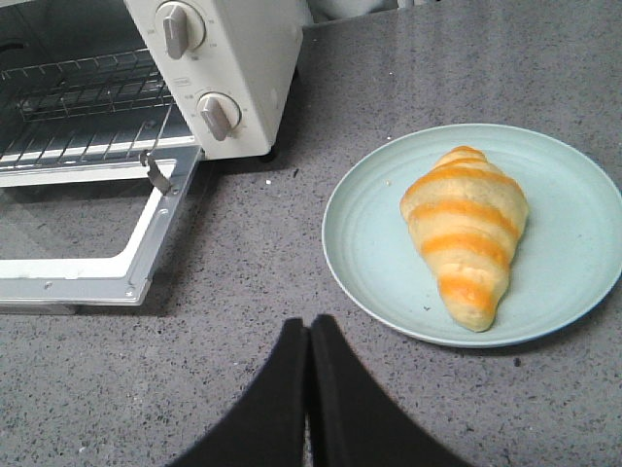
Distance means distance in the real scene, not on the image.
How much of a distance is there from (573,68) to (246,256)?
350mm

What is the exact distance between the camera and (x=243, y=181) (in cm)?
45.3

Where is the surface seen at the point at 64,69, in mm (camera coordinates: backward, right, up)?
(-611, -318, 195)

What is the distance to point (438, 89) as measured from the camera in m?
0.480

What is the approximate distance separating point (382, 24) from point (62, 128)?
396 millimetres

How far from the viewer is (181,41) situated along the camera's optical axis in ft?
1.120

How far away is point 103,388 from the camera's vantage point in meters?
0.335

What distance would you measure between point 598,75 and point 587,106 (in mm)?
48

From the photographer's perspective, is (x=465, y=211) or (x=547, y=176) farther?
(x=547, y=176)

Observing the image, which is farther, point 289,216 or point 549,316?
point 289,216

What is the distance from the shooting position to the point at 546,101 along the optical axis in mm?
428

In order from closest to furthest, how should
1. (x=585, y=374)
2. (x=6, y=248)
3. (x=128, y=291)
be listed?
(x=585, y=374)
(x=128, y=291)
(x=6, y=248)

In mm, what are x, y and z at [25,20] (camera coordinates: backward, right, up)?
(-589, -355, 249)

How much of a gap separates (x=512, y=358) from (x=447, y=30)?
1.329ft

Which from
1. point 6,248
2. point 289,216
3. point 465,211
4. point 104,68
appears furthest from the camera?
point 104,68

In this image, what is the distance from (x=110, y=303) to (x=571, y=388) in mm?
305

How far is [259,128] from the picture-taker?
1.333 feet

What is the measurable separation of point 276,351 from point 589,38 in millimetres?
518

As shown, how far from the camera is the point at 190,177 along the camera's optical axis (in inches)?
16.27

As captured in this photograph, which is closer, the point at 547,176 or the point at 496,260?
the point at 496,260

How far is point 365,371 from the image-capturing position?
0.287 feet

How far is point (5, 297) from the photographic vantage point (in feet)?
1.219

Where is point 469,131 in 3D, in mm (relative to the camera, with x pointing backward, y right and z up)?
(-392, 127, 75)
